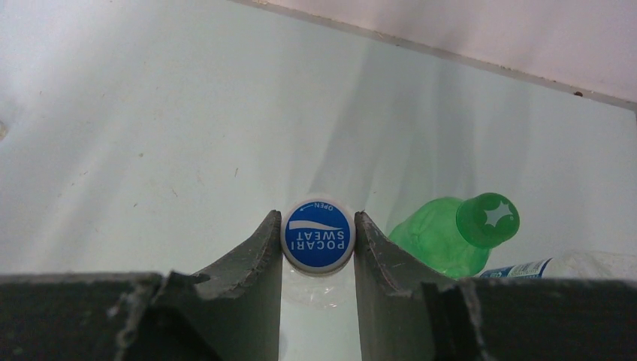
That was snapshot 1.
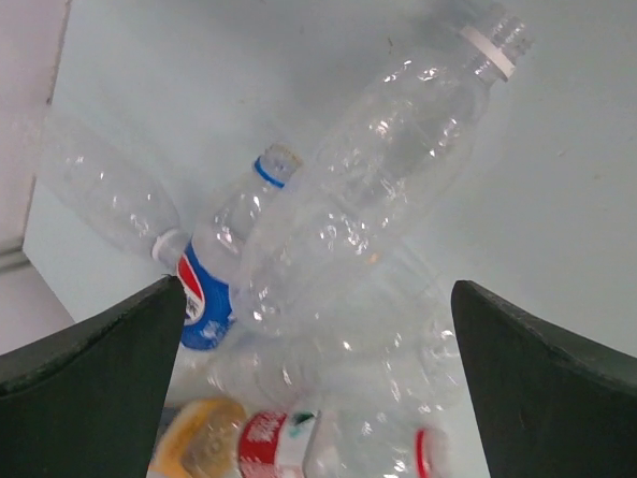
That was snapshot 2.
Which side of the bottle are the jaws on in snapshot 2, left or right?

right

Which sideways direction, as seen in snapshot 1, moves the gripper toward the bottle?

right

